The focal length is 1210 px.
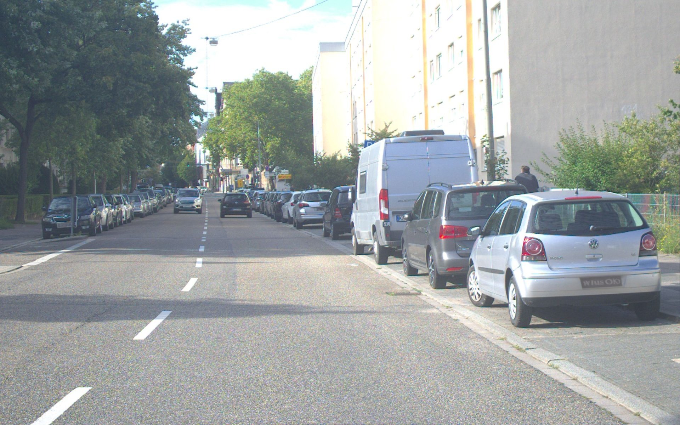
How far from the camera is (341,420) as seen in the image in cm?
813

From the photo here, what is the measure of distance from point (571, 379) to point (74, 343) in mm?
4902

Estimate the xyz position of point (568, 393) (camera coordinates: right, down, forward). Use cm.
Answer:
(175, 139, 918)

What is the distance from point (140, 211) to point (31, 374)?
48.5 metres

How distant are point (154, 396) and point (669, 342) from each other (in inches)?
201

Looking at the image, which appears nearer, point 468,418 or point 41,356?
point 468,418

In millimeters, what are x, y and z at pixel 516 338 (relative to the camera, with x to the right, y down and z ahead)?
(1844, 1335, 12530)

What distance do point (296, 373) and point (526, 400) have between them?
7.10ft

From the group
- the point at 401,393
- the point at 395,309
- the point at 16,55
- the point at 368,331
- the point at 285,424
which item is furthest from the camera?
the point at 16,55

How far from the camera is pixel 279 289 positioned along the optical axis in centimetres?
1876

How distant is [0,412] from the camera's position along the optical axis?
817 centimetres

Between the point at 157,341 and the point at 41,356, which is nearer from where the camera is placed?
the point at 41,356

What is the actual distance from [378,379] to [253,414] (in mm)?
1839

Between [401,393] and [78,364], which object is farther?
[78,364]

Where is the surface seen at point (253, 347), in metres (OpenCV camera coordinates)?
(-0.82, 1.35, 11.83)

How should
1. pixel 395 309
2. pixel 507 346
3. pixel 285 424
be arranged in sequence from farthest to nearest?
pixel 395 309 > pixel 507 346 > pixel 285 424

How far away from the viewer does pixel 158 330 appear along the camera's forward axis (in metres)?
13.0

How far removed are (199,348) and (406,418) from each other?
390 cm

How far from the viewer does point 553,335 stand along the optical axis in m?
12.8

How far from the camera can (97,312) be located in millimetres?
14968

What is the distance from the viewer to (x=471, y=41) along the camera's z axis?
62117 mm

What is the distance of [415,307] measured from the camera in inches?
628

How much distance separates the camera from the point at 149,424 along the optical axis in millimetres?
7895
